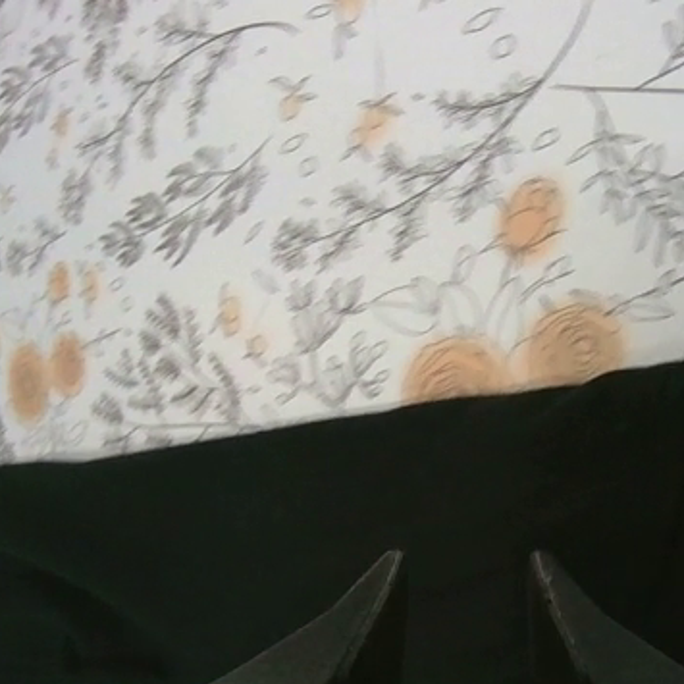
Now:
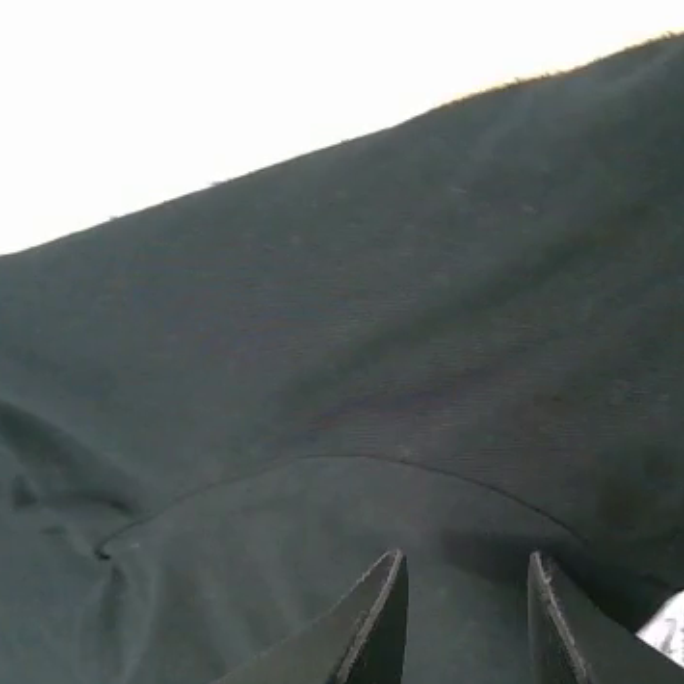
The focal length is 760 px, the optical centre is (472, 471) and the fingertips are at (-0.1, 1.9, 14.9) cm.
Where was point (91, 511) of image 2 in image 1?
[132, 674]
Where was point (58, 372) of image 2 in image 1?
[112, 564]
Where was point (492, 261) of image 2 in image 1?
[451, 517]
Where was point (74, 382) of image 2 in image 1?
[124, 573]
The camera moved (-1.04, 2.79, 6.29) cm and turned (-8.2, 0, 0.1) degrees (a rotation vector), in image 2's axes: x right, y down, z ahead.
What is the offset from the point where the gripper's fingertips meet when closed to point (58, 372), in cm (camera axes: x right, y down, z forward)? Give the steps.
Same point in image 1: (112, 564)
Lens distortion: small
With the camera's turn undone = (112, 564) rotated by (8.2, 0, -0.1) degrees = (115, 455)
Shift in y = 455 - 372 = 83 px
Pixels from centre = 455 - 471 = -16 px
Depth = (focal length * move down - pixels from centre * move ahead) / shift = (760 * 2.79 - (-16) * 6.29) / 83 = (2120.4 - (-100.64)) / 83 = 2221.04 / 83 = 26.8 cm
Right of the camera ~ -14.8 cm
Down from the camera ~ -3.5 cm
From the fingertips = (right, down, depth) - fingertips = (-14.8, -3.5, 26.8) - (-0.1, 1.9, 14.9) = (-14.7, -5.4, 11.9) cm
Would closing now pinch that exact spot? no
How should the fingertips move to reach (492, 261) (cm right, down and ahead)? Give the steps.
Same point in image 1: (451, 517)
Lens distortion: small
With the camera's turn undone = (451, 517) rotated by (8.2, 0, -0.1) degrees = (451, 408)
Shift in y = 408 - 261 = 147 px
Pixels from centre = 408 - 471 = -63 px
Depth = (focal length * move down - pixels from centre * move ahead) / shift = (760 * 2.79 - (-63) * 6.29) / 147 = (2120.4 - (-396.27)) / 147 = 2516.67 / 147 = 17.1 cm
Right of the camera = (x - centre x) * depth / focal length = (492 - 472) * 17.1 / 760 = 0.5 cm
Down from the camera = (y - centre y) * depth / focal length = (261 - 471) * 17.1 / 760 = -4.7 cm
From the fingertips = (right, down, depth) - fingertips = (0.5, -4.7, 17.1) - (-0.1, 1.9, 14.9) = (0.6, -6.6, 2.2) cm
Would closing now pinch that exact spot? no
